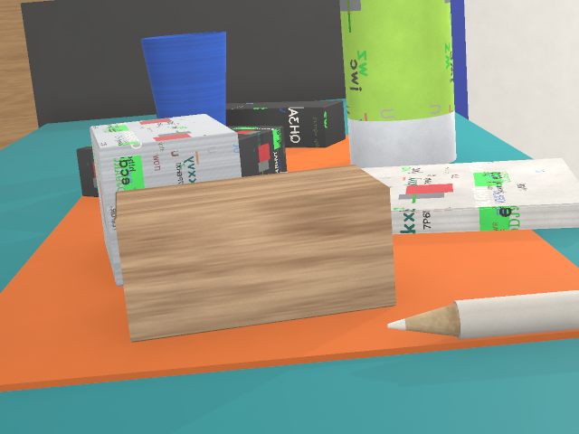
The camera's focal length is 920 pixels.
How far is it from point (90,155) over to the cup at (187,74)?
1) 29 centimeters 2) 8 centimeters 3) 15 centimeters
=> 3
How far is it from point (153,104) over to the block at (254,250)?
1) 156 centimeters 2) 465 centimeters 3) 270 centimeters 4) 91 centimeters
=> 4
How far is it from point (35,153) over to point (480,290)?
1) 69 centimeters 2) 193 centimeters 3) 41 centimeters 4) 116 centimeters
=> 1
How far is it from point (114,76) over to point (287,25)?
1) 45 centimeters 2) 25 centimeters
=> 2
What is the depth value of the cup at (187,74)?
1) 26 centimeters 2) 46 centimeters 3) 83 centimeters
=> 3
Work out how far point (35,153) is from the camera's viewpoint.
1) 101 centimeters 2) 42 centimeters 3) 157 centimeters 4) 65 centimeters
=> 1
Say the depth of the block at (254,250).
1) 67 centimeters 2) 40 centimeters 3) 24 centimeters 4) 111 centimeters
=> 2
